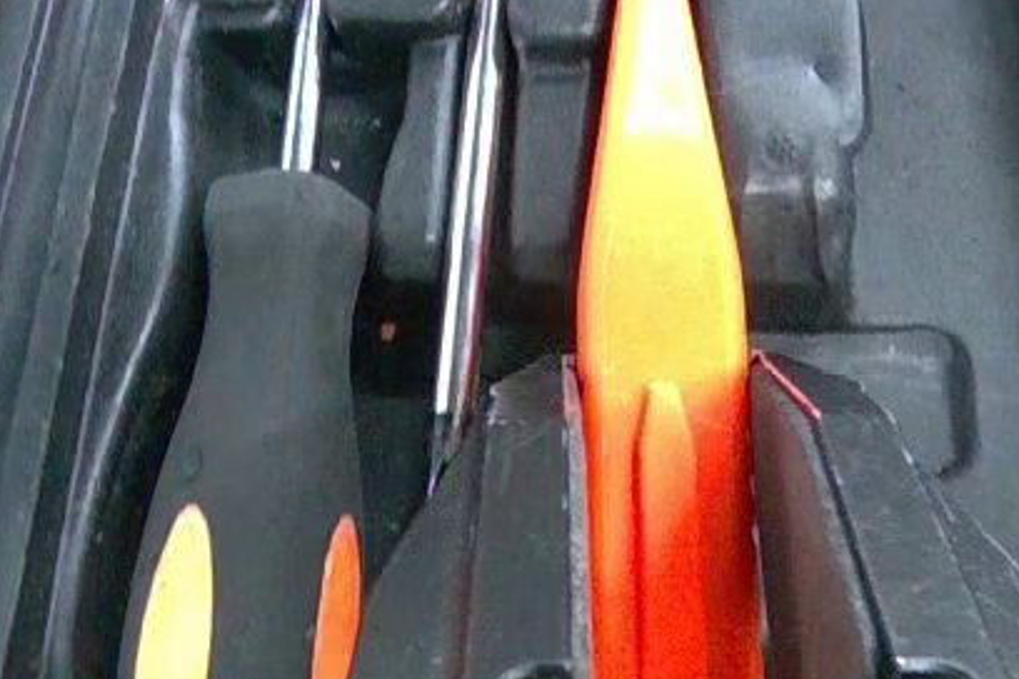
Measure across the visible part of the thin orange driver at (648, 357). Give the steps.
True size ≈ 1.6 cm
Opposite edges: (575, 359), (747, 355)
Size in the image = √((747 − 575)² + (359 − 355)²) = 172 px
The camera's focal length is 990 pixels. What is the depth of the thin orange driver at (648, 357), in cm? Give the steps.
Depth = focal length × true size ÷ size in the image = 990 × 1.6 ÷ 172 = 9.2 cm
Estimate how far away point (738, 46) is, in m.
0.108
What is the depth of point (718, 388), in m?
0.091
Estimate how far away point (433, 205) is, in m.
0.108
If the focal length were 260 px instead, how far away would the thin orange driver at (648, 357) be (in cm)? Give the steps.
Depth = focal length × true size ÷ size in the image = 260 × 1.6 ÷ 172 = 2.4 cm
